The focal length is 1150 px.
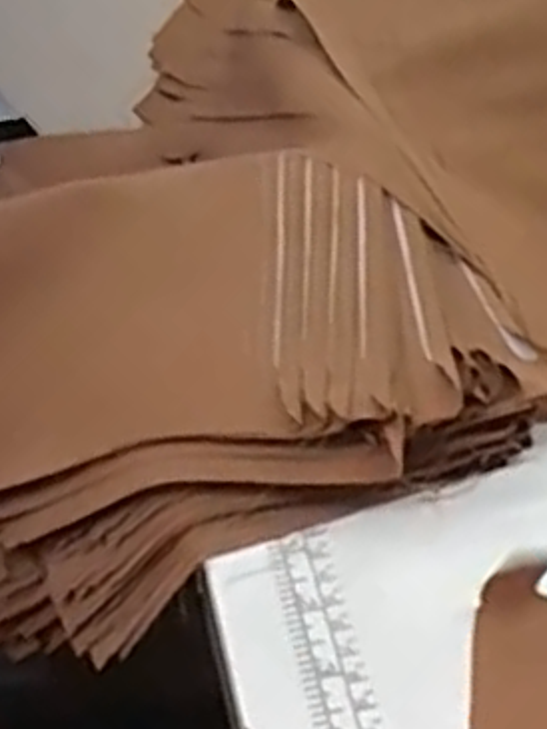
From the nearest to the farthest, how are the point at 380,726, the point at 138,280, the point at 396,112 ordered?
the point at 380,726 → the point at 138,280 → the point at 396,112

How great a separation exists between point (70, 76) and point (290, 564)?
0.407 meters

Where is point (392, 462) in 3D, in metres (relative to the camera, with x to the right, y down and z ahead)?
(0.045, 0.036, 0.445)

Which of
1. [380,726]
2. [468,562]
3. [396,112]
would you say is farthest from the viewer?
[396,112]

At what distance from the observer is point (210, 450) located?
17.78 inches

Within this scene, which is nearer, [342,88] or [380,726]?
[380,726]

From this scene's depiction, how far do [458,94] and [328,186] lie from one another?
0.099m

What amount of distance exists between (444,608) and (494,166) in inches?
9.12

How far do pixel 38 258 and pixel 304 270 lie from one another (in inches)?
4.89

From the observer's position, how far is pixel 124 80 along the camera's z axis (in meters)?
0.724

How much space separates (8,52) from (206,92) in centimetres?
13.5

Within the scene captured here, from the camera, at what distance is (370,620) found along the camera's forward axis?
42.7cm

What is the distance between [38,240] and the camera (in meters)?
0.531

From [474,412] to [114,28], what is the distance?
16.00 inches

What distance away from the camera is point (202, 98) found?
709 mm

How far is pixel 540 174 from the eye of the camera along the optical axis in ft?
1.827

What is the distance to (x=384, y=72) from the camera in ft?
2.008

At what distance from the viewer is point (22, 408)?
505 mm

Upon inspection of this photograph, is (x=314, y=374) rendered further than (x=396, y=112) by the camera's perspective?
No

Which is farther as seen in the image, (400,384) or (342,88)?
(342,88)

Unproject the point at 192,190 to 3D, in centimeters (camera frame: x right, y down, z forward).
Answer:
(-3.9, -8.3, 54.9)

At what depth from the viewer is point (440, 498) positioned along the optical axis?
0.460m

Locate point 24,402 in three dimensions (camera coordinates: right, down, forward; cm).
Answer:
(-10.8, 1.6, 50.5)
